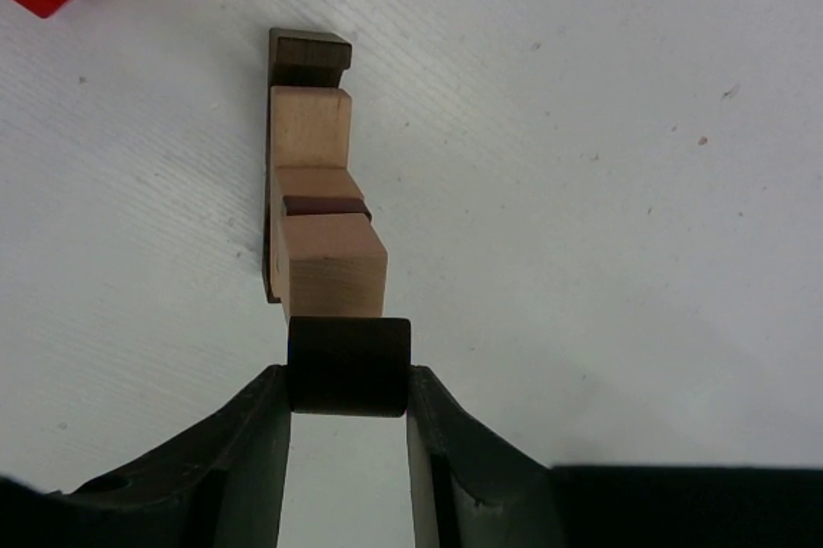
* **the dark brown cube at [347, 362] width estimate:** 3.2 centimetres
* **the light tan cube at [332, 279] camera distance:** 16.4 centimetres
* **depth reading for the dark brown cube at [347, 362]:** 14.3 centimetres
